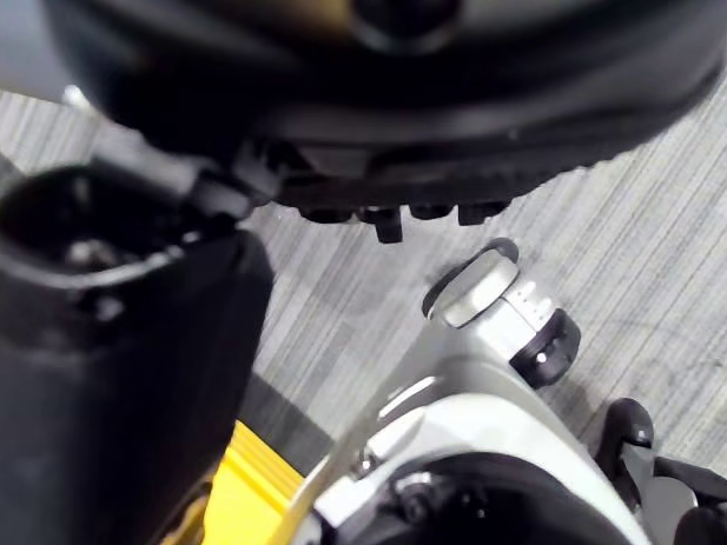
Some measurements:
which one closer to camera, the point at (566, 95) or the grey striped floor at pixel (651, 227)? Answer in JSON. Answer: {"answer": "point at (566, 95)"}
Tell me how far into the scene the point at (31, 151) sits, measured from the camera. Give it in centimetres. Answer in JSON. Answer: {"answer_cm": 93.5}
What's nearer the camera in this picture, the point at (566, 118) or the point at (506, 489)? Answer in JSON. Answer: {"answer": "point at (566, 118)"}
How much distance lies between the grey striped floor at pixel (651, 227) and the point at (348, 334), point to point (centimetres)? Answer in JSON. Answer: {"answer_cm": 53.9}
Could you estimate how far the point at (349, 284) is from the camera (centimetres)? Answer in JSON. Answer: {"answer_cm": 69.7}
